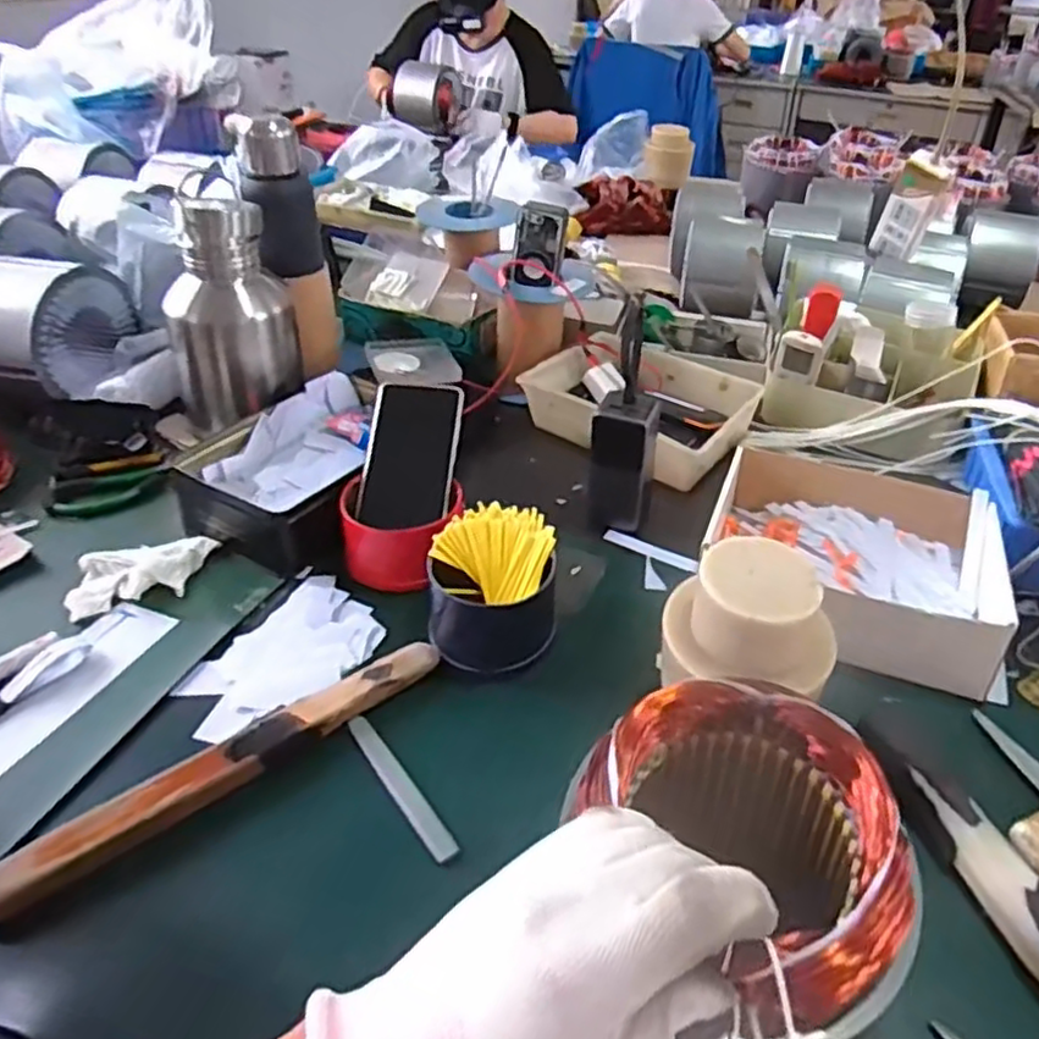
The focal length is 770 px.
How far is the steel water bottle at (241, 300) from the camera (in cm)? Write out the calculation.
Opposite edges: (182, 196), (233, 425)
True span ≈ 24.1 cm
Span in the image = sqrt((233 - 182)^2 + (425 - 196)^2) = 235 px
Depth = focal length * true span / span in the image = 770 * 24.1 / 235 = 79.0 cm
